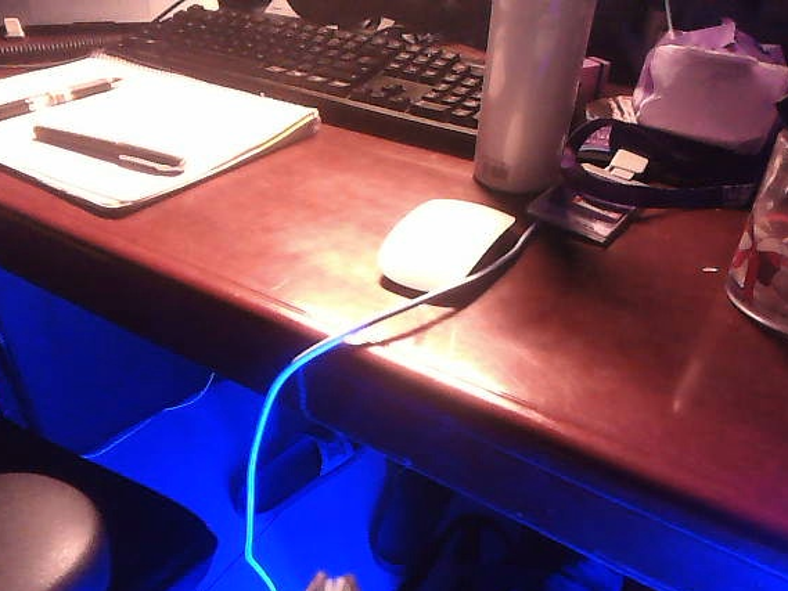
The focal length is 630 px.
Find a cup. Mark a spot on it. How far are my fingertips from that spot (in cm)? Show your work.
Where the fingertips would meet: at (333, 585), depth ~ 9.5 cm
Cup: at (776, 284), depth ~ 32.8 cm
Ahead = object depth - fingertip depth = 32.8 - 9.5 = 23.3 cm
Right of the fingertips ~ 20.7 cm
Down from the fingertips ~ -6.4 cm
Straight-line distance = sqrt(ahead**2 + right**2 + down**2) = sqrt(23.3**2 + 20.7**2 + (-6.4)**2) = 31.8 cm
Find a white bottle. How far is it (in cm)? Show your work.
Pixel: (539, 38)
Opposite edges: (484, 88), (574, 98)
Apparent span = sqrt((574 - 484)**2 + (98 - 88)**2) = 91 px
Real span ~ 6.3 cm
Distance = focal length * real span / apparent span = 630 * 6.3 / 91 = 43.6 cm
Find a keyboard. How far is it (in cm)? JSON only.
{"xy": [378, 83], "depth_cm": 58.4}
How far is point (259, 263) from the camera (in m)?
0.377
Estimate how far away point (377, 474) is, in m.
1.231
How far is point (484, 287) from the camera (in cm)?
36.3
